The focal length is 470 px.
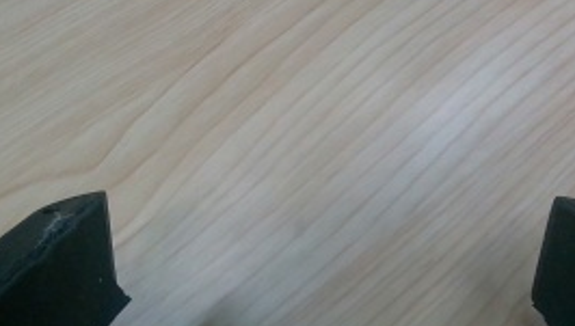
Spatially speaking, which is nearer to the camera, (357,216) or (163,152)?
(357,216)

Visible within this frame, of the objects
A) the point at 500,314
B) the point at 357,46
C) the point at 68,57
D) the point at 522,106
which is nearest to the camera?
the point at 500,314

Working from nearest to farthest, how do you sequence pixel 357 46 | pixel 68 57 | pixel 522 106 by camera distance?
pixel 522 106
pixel 357 46
pixel 68 57

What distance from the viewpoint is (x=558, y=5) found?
144 mm

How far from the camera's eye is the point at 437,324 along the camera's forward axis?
103 millimetres

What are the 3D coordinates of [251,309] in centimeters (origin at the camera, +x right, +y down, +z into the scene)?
(-0.9, 3.6, 11.2)

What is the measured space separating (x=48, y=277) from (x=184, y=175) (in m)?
0.066

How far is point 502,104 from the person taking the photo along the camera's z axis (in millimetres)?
130

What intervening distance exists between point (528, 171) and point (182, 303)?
3.67 inches

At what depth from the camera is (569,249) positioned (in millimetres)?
79

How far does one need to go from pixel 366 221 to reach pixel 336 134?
2.8 cm

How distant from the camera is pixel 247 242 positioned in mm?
121

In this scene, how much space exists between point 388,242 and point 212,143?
0.193ft

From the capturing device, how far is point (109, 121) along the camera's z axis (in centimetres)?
15.1

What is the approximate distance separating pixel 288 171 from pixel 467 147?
0.048 m

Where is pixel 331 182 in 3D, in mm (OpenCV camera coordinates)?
(12, 5, 126)

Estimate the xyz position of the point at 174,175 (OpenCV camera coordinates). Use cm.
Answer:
(-3.3, 0.4, 13.6)

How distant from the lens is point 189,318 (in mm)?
113

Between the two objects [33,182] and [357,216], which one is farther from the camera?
[33,182]

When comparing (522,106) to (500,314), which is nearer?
(500,314)

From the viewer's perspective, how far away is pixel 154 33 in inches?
6.63

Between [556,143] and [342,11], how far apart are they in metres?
0.077

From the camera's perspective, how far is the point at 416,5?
0.505ft
